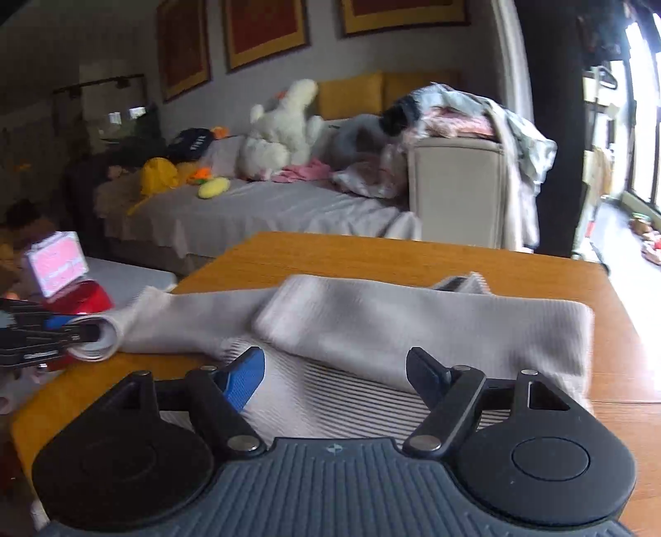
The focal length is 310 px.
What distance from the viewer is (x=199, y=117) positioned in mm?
2040

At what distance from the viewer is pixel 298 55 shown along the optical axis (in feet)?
4.883

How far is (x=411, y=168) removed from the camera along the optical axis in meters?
0.739

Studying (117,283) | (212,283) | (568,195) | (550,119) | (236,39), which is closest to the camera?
(212,283)

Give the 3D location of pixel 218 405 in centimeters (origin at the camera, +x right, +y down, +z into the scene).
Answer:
(-2.9, 3.2, 7.0)

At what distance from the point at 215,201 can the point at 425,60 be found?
1246mm

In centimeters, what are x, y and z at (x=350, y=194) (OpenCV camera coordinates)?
(5.6, -29.3, 102.2)

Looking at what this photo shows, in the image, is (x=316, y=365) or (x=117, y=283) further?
(x=117, y=283)

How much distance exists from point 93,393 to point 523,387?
338mm

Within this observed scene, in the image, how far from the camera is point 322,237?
508 mm

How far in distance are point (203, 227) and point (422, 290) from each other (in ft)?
3.912

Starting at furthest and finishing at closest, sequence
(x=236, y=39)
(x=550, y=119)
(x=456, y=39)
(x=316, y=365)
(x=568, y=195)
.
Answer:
(x=236, y=39)
(x=456, y=39)
(x=568, y=195)
(x=550, y=119)
(x=316, y=365)

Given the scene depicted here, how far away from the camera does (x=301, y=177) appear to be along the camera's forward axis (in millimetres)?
1322

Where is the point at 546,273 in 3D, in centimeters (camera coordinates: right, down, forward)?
(27.4, -0.9, 32.8)

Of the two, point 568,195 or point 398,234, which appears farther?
point 568,195

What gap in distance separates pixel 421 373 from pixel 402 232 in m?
0.733

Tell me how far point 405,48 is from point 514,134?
93.2 centimetres

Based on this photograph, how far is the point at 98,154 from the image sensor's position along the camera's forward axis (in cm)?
182.9

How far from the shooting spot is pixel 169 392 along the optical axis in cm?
7.9

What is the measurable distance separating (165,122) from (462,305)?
2.981m

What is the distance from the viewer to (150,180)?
165.0 centimetres

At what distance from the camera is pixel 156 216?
1398 mm

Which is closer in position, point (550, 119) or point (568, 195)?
point (550, 119)
